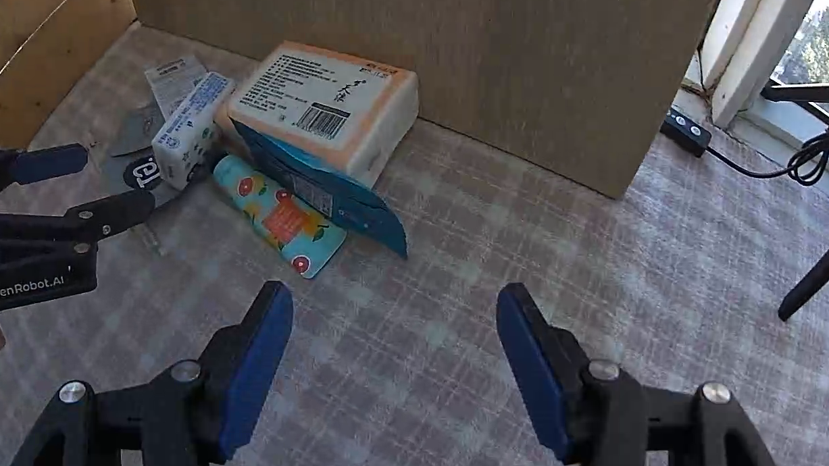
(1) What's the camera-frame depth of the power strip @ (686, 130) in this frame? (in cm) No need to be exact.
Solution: The camera is 24cm from the power strip @ (686, 130).
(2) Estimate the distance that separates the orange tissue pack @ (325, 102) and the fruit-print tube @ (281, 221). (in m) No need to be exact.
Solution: About 0.08m apart.
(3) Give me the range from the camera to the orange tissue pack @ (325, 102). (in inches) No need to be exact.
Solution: It's roughly 10in from the lens.
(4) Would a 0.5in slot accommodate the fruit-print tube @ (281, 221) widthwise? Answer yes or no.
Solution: No
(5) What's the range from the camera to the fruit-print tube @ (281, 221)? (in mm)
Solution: Depth: 252mm.
